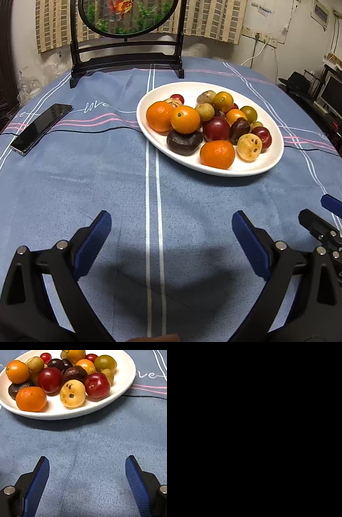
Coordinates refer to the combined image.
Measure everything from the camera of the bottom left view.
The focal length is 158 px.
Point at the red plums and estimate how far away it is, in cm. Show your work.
Position in the image: (97, 385)
Endpoints: (85, 389), (110, 382)
Size in the image = sqrt((110 - 85)^2 + (389 - 382)^2) = 26 px
Physical size: about 3.7 cm
Distance from the camera = focal length * physical size / size in the image = 158 * 3.7 / 26 = 22.5 cm
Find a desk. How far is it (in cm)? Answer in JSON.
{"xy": [90, 446], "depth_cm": 18.7}
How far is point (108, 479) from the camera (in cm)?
15.6
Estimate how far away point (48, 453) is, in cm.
18.3
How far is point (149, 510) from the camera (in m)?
0.065
